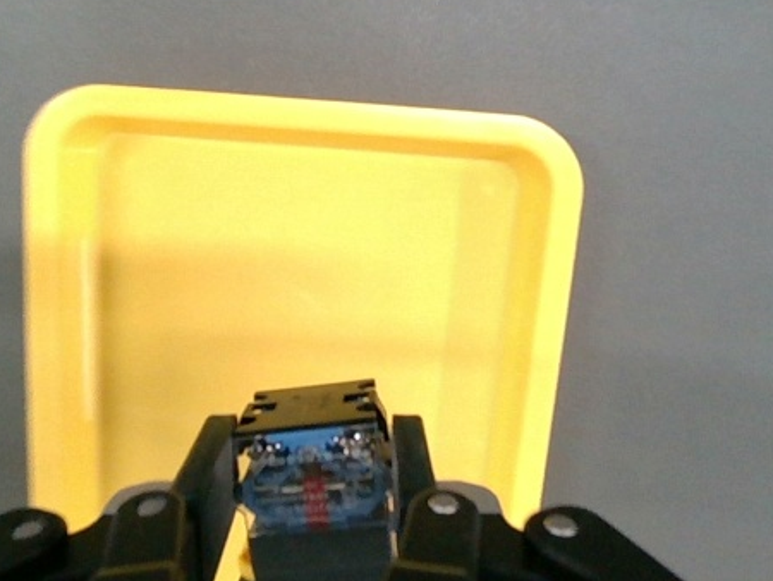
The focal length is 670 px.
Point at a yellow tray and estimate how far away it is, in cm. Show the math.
Pixel: (229, 246)
Edges: (26, 306), (566, 306)
Apparent size = 566 − 26 = 540 px
Real size ≈ 26.5 cm
Depth = focal length × real size ÷ apparent size = 670 × 26.5 ÷ 540 = 32.9 cm
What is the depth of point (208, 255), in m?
0.346
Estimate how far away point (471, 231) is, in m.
0.343
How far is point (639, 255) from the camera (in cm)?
34.6
